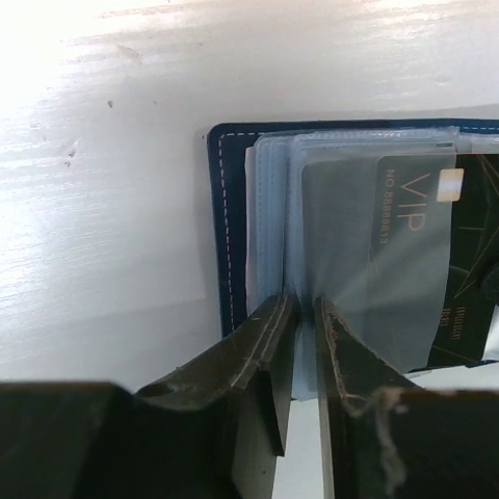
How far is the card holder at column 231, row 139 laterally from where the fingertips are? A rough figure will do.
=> Left 2 cm.
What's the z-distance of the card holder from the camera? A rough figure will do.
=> Approx. 13 cm.
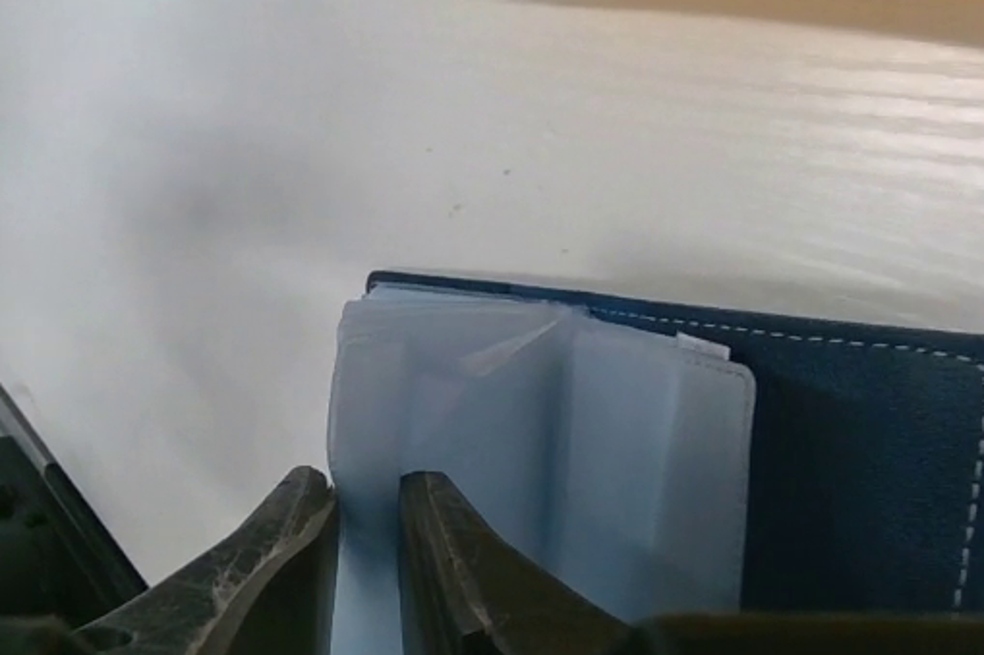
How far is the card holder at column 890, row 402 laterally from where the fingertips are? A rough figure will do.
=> Right 8 cm.
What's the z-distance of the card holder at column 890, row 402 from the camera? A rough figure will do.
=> Approx. 13 cm.
